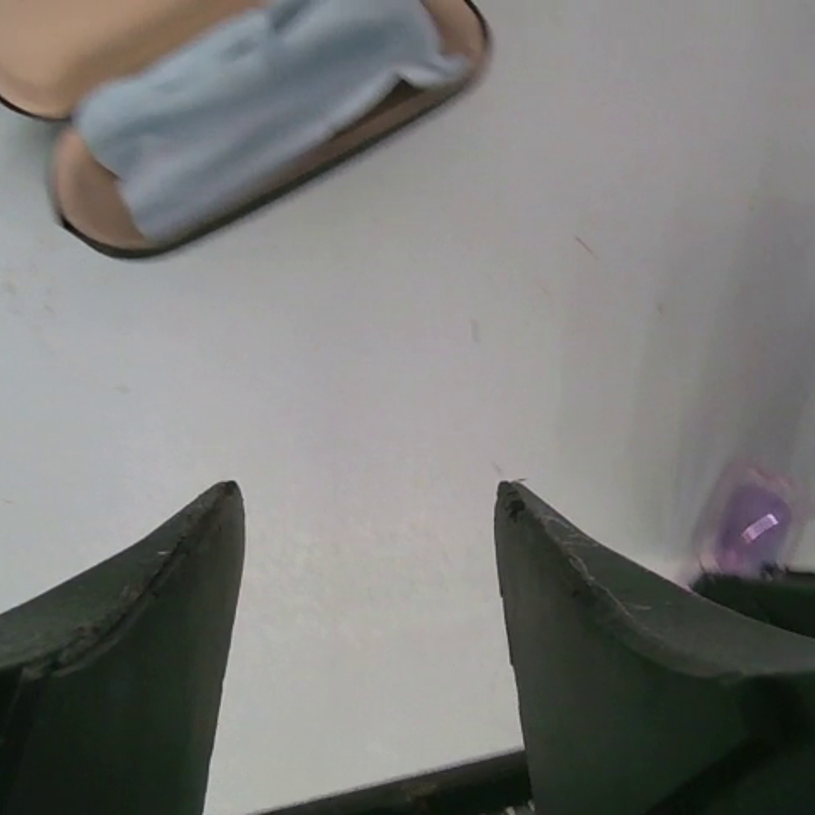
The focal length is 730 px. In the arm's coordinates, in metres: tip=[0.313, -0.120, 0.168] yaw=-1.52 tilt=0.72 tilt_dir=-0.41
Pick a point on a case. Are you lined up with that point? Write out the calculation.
Case: pixel (85, 213)
Going straight down, the gripper lands at: (229, 364)
Error right in the picture ≈ -0.048 m
Error up in the picture ≈ 0.060 m
Picture right, in the arm's axes = (cos(yaw), sin(yaw)) = (cos(-1.52), sin(-1.52)) = (0.051, -0.999)
Picture up, in the arm's axes = (-sin(yaw), cos(yaw)) = (0.999, 0.051)
Move = error right × picture right + error up × picture up = -0.048 × (0.051, -0.999) + 0.060 × (0.999, 0.051) = (0.057, 0.051) m
Target = tip + move = (0.313, -0.120) + (0.057, 0.051) = (0.370, -0.069) m
Length of the move = √(0.057² + 0.051²) = 0.076 m
Lined up (within 0.02 m)? 0.076 ≥ 0.02, so no
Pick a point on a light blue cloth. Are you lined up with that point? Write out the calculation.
Light blue cloth: pixel (247, 95)
Going straight down, the gripper lands at: (229, 364)
Error right in the picture ≈ 0.011 m
Error up in the picture ≈ 0.101 m
Picture right, in the arm's axes = (cos(yaw), sin(yaw)) = (cos(-1.52), sin(-1.52)) = (0.051, -0.999)
Picture up, in the arm's axes = (-sin(yaw), cos(yaw)) = (0.999, 0.051)
Move = error right × picture right + error up × picture up = 0.011 × (0.051, -0.999) + 0.101 × (0.999, 0.051) = (0.101, -0.006) m
Target = tip + move = (0.313, -0.120) + (0.101, -0.006) = (0.414, -0.126) m
Length of the move = √(0.101² + (-0.006)²) = 0.101 m
Lined up (within 0.02 m)? 0.101 ≥ 0.02, so no
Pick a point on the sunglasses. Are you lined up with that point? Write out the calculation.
Sunglasses: pixel (753, 518)
Going straight down, the gripper lands at: (229, 364)
Error right in the picture ≈ 0.304 m
Error up in the picture ≈ -0.116 m
Picture right, in the arm's axes = (cos(yaw), sin(yaw)) = (cos(-1.52), sin(-1.52)) = (0.051, -0.999)
Picture up, in the arm's axes = (-sin(yaw), cos(yaw)) = (0.999, 0.051)
Move = error right × picture right + error up × picture up = 0.304 × (0.051, -0.999) + (-0.116) × (0.999, 0.051) = (-0.100, -0.310) m
Target = tip + move = (0.313, -0.120) + (-0.100, -0.310) = (0.213, -0.430) m
Length of the move = √((-0.100)² + (-0.310)²) = 0.326 m
Lined up (within 0.02 m)? 0.326 ≥ 0.02, so no
